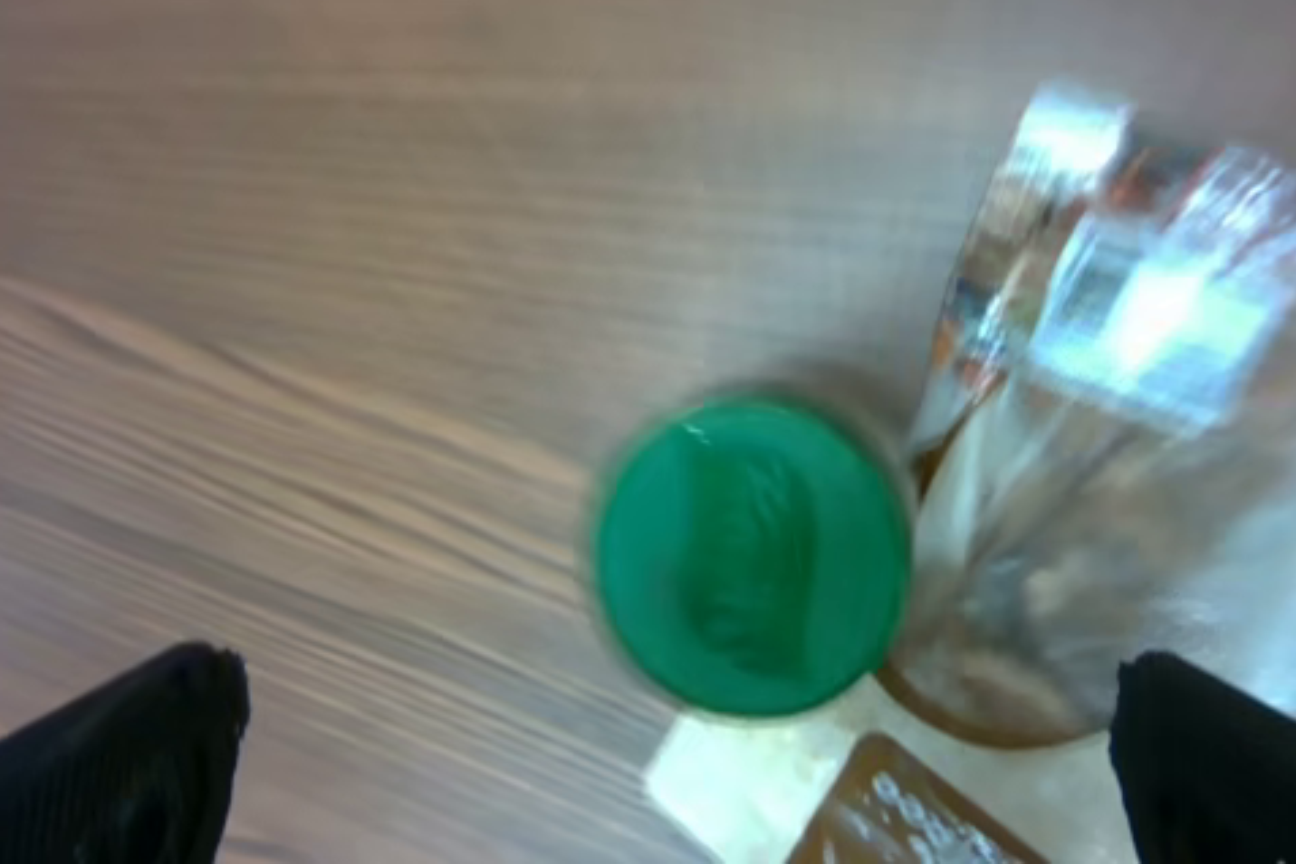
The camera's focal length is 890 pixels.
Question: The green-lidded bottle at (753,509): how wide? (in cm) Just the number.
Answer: 6.2

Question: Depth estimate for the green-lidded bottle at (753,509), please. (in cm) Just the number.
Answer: 16.9

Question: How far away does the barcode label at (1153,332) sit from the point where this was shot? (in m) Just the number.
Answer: 0.205

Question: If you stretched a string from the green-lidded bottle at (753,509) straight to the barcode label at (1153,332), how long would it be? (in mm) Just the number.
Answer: 108

